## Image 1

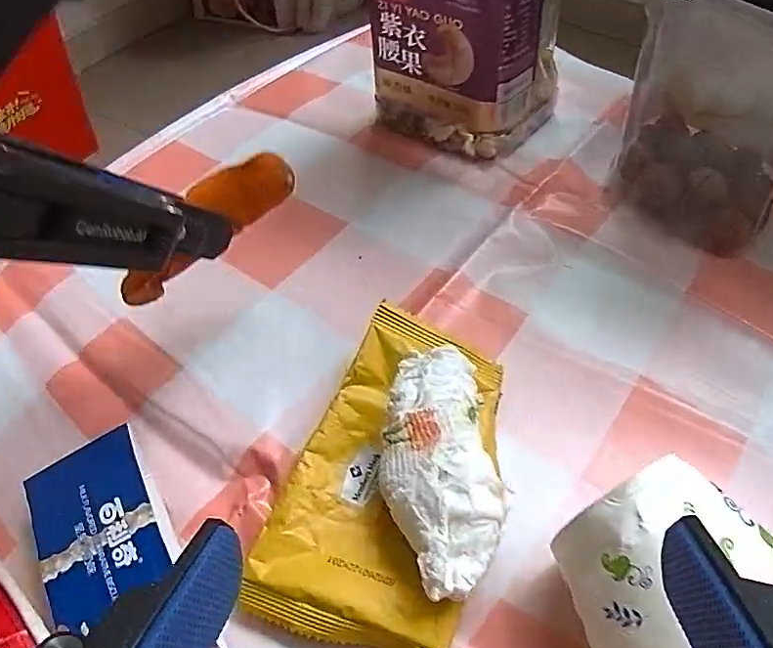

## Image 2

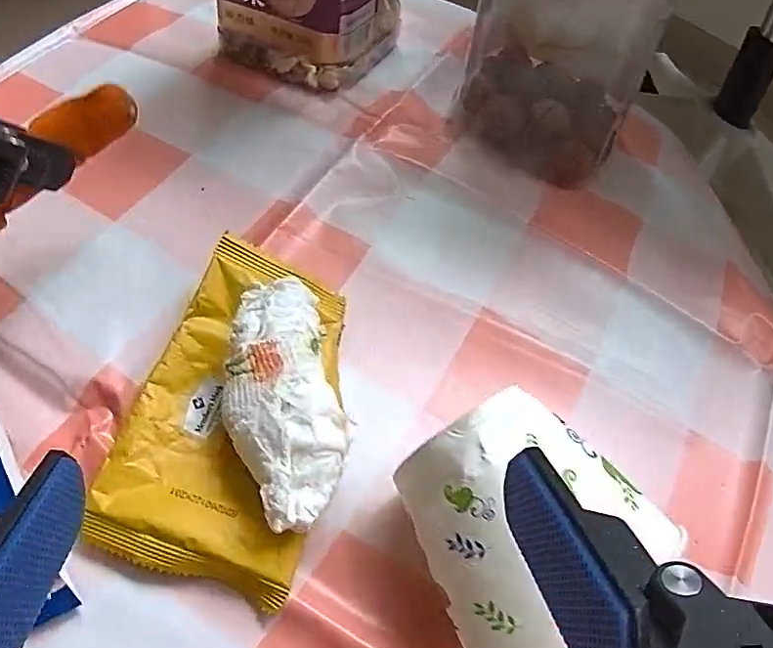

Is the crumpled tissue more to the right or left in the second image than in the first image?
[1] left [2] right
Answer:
1
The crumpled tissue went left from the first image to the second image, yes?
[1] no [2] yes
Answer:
2
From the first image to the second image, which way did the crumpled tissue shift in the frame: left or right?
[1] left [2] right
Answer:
1
